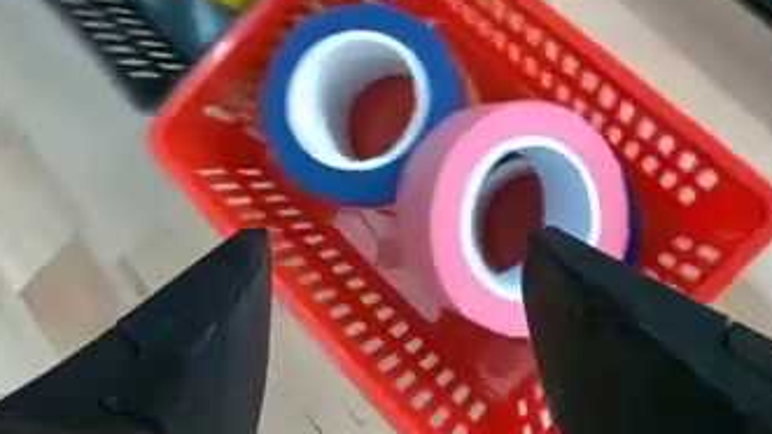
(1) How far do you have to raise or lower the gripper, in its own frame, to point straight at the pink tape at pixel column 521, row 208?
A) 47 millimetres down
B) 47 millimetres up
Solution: A)
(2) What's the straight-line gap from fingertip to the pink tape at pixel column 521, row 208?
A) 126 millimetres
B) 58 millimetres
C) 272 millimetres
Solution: A)
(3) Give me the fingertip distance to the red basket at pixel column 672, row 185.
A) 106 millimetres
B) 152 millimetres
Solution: B)
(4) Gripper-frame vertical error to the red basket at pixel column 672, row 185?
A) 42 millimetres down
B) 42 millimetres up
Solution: A)
